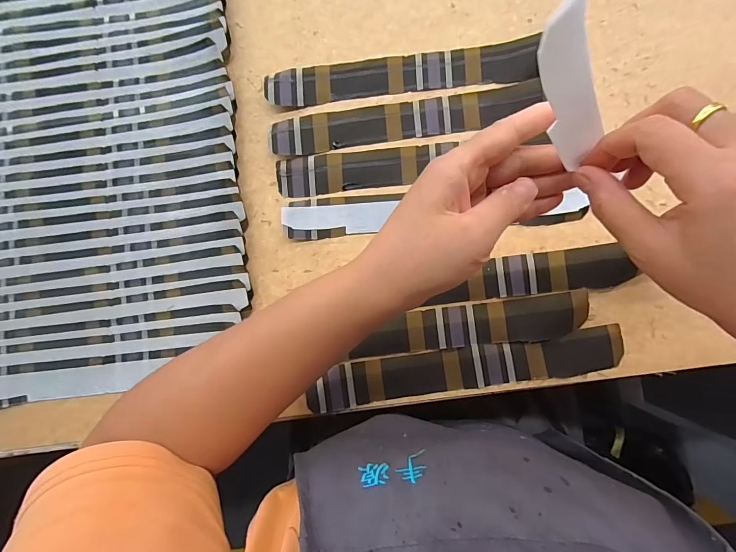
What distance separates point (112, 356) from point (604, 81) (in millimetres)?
501

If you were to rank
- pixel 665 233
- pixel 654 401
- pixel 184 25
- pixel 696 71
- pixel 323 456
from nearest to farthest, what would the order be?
pixel 665 233
pixel 323 456
pixel 696 71
pixel 184 25
pixel 654 401

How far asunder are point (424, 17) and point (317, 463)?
14.70 inches

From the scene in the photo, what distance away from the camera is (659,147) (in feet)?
0.554

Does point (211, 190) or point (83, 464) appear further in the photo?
point (211, 190)

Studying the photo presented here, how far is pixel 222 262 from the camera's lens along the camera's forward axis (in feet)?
1.122

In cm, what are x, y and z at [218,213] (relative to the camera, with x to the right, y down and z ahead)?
(-13.3, -5.6, 34.1)

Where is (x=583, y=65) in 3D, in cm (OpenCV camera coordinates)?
(8.9, -8.7, 15.8)

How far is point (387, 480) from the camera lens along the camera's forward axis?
0.693ft

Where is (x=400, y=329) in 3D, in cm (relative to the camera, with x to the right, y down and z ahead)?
(2.9, 4.7, 33.5)

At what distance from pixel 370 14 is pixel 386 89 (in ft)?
0.232

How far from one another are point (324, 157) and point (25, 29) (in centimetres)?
31.8

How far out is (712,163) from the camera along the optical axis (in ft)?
0.515

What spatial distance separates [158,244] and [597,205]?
35.1 centimetres

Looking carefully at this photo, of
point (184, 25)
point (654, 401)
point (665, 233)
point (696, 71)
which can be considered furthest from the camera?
point (654, 401)

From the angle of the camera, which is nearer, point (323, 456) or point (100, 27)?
point (323, 456)

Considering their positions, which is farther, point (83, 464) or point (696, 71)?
point (696, 71)

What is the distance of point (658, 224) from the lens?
18.4 centimetres

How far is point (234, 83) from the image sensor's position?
1.150ft

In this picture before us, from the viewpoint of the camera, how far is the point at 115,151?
35.9cm

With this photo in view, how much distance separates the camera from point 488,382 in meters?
0.322

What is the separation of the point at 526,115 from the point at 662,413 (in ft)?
2.977

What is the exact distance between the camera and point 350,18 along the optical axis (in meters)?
0.350
